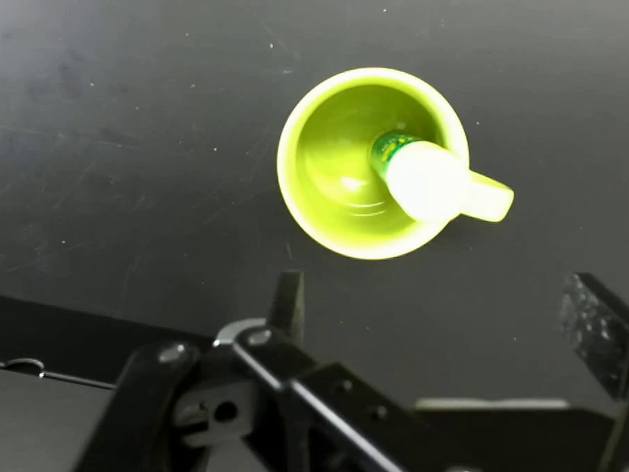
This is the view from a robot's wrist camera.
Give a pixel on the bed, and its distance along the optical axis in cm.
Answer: I can't find the bed in this picture.
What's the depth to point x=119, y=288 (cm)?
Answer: Its depth is about 35.1 cm.
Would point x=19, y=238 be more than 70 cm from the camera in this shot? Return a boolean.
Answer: false
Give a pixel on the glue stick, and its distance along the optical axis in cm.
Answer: x=419, y=175, 22.5 cm
